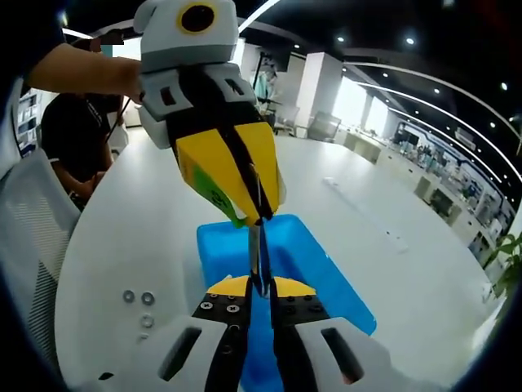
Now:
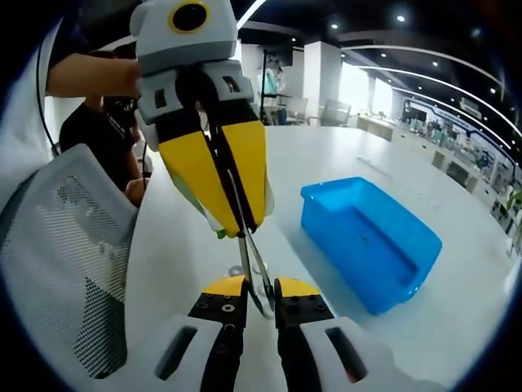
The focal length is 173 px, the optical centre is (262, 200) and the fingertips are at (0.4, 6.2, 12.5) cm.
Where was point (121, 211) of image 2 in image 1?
[65, 213]
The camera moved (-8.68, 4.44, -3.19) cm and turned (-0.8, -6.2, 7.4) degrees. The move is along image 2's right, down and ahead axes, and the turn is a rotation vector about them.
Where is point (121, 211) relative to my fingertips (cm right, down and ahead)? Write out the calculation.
Same point in image 1: (65, 213)
Lens distortion: too large to triangulate
Estimated depth ≈ 20.8 cm
Right of the camera ≈ -22.2 cm
Down from the camera ≈ 1.8 cm
Offset = (right, down, depth) - fingertips = (-22.2, 1.8, 20.8) - (0.4, 6.2, 12.5) = (-22.6, -4.4, 8.3) cm
Would closing now pinch that exact spot? no
